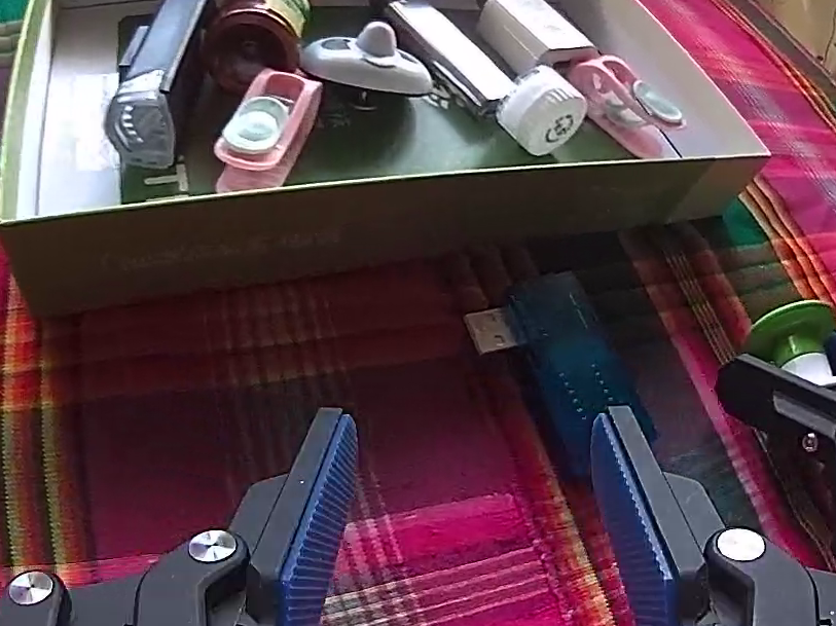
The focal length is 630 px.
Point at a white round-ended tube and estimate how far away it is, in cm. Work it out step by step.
Position in the image: (539, 112)
Endpoints: (513, 139), (569, 83)
Apparent size = sqrt((569 - 513)**2 + (139 - 83)**2) = 79 px
Actual size ~ 2.7 cm
Depth = focal length * actual size / apparent size = 630 * 2.7 / 79 = 21.5 cm
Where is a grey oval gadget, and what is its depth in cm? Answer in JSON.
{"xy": [369, 61], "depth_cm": 18.9}
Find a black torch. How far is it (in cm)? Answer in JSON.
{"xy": [158, 76], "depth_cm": 15.1}
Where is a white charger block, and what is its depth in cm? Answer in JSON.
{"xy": [534, 30], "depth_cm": 23.7}
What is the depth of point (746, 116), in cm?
30.5
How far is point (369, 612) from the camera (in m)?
0.117
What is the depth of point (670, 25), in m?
0.349
